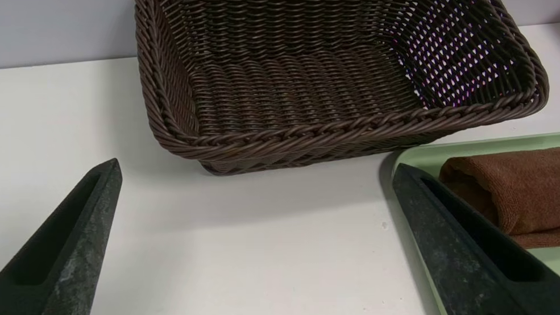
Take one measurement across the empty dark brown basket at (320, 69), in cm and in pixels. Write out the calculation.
Actual size ~ 29.8 cm
Edges: (140, 77), (547, 77)
Size in the image = 547 - 140 = 407 px
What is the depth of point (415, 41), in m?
0.372
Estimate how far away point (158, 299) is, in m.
0.287
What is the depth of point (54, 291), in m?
0.072
